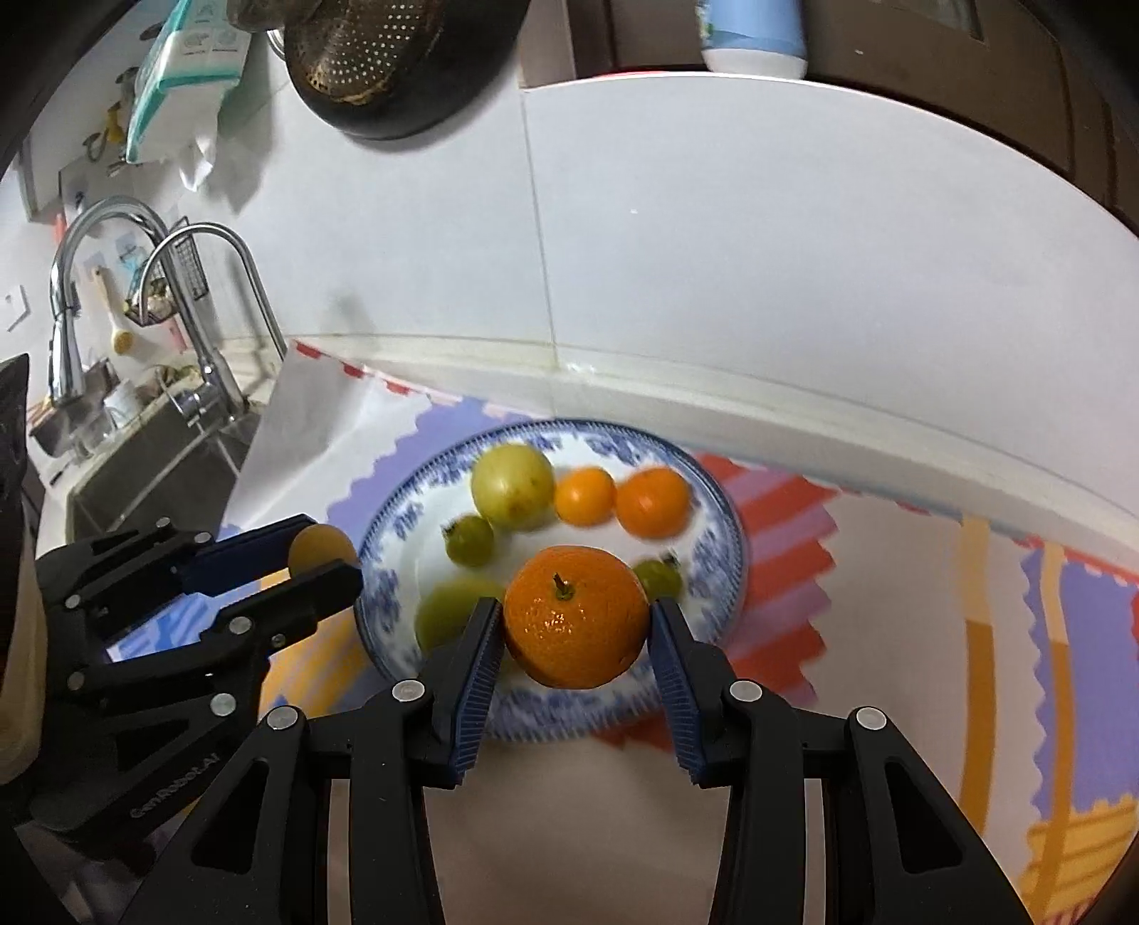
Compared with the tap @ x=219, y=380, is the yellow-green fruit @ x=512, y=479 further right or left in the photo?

Right

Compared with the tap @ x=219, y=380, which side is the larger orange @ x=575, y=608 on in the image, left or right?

Right

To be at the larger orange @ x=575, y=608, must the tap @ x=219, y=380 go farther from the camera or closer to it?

Closer

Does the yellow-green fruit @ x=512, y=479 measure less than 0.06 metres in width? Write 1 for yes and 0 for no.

1

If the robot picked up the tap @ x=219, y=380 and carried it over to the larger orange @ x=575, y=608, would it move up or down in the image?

Down

